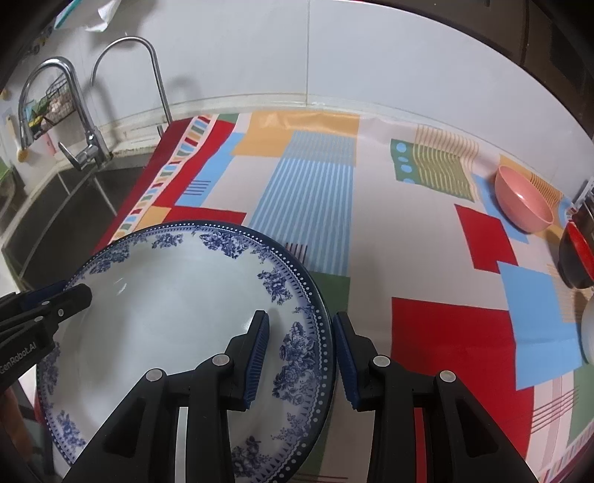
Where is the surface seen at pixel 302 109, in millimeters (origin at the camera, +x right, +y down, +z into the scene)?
(3, -243, 325)

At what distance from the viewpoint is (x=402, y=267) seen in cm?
19.5

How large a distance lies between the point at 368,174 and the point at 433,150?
0.505ft

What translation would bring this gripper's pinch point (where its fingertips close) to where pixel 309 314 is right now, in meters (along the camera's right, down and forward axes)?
(0.003, -0.006, -0.014)

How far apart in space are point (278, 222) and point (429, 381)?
0.189 meters

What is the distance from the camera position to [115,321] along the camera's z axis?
11.9 cm

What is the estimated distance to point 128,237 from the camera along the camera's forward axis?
15.2 cm

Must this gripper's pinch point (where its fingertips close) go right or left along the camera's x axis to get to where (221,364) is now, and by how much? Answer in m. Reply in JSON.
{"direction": "left", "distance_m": 0.030}

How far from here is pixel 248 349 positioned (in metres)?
0.085

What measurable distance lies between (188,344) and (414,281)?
0.605 feet

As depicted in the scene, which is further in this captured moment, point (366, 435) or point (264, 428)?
point (366, 435)

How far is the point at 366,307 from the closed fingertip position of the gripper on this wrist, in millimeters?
67

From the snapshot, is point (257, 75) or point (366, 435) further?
point (257, 75)

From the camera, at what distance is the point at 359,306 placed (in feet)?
0.568

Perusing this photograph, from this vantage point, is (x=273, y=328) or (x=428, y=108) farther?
(x=428, y=108)

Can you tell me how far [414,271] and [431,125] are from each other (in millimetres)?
278

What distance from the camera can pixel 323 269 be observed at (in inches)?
7.59

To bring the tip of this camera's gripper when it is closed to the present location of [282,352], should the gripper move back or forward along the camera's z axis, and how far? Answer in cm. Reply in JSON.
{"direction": "back", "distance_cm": 2.2}

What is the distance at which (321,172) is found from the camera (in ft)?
0.900

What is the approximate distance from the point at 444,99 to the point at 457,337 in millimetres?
358

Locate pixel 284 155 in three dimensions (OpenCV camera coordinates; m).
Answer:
(-0.022, -0.140, 0.297)

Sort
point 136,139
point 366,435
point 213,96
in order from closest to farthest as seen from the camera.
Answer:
point 366,435 → point 213,96 → point 136,139

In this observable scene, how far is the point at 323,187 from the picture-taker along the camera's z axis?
0.257 meters

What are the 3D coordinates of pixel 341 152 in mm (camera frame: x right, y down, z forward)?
(58, -148, 302)

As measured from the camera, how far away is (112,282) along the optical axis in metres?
0.135

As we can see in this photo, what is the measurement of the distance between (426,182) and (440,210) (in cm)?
5.4

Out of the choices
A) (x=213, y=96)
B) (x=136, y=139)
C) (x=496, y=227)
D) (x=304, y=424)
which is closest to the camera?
(x=304, y=424)
